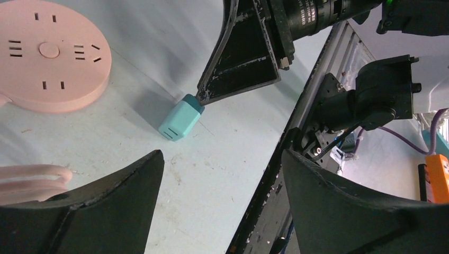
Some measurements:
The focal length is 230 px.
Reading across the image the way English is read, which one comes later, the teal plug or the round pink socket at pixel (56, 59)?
the teal plug
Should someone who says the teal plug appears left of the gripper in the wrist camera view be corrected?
no
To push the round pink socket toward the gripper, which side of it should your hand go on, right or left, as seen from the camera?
left
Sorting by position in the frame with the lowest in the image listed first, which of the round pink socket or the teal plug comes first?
the teal plug
